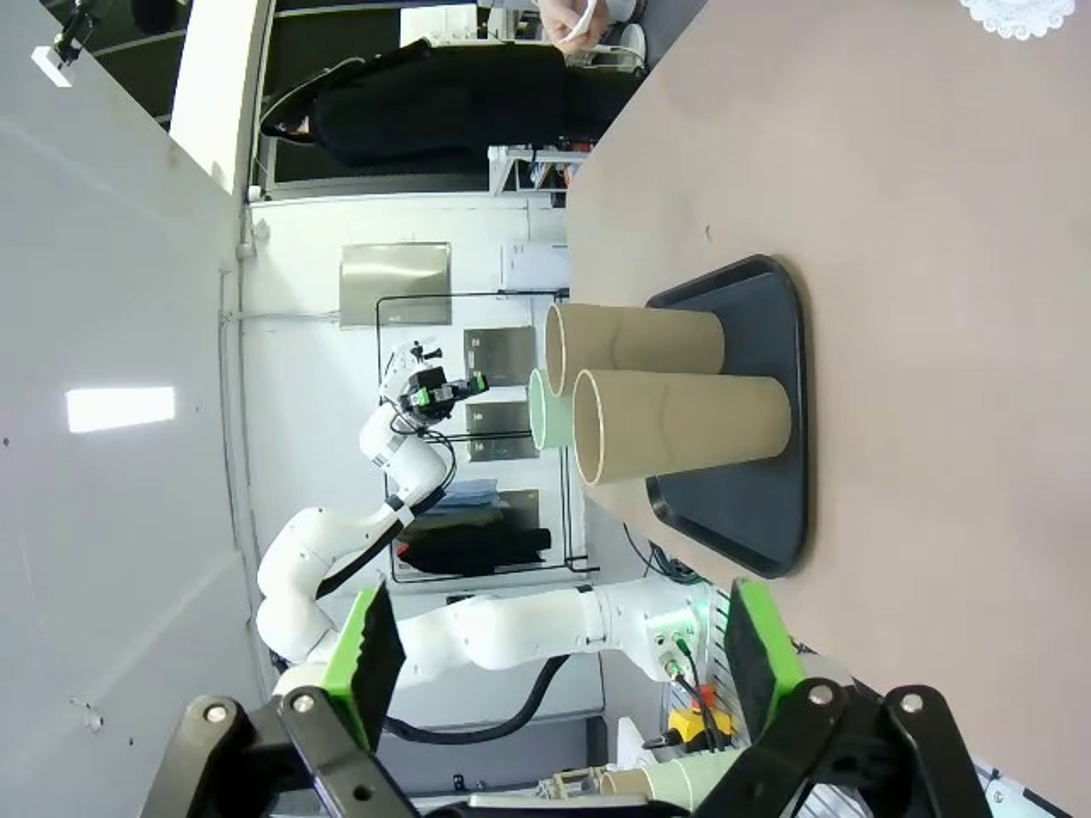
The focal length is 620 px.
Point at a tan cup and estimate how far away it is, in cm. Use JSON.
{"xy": [645, 425], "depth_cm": 42.2}
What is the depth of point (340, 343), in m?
4.101
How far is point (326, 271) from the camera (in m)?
4.079
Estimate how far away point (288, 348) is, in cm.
401.9
